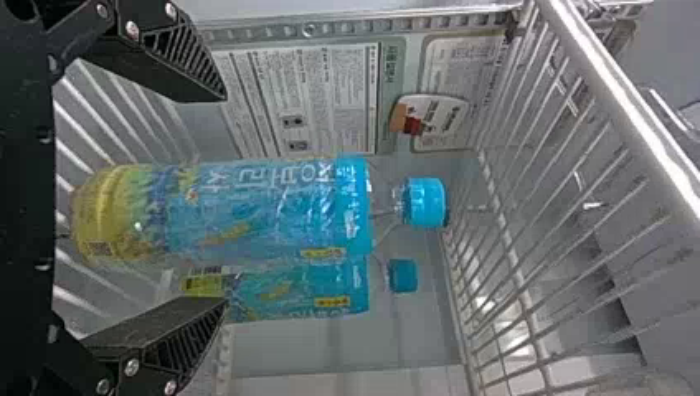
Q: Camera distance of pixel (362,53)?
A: about 283 millimeters
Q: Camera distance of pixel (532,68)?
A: about 241 millimeters
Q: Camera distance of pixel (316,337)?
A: about 446 millimeters
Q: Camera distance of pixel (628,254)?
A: about 419 millimeters
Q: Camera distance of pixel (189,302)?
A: about 165 millimeters
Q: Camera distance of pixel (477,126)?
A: about 346 millimeters
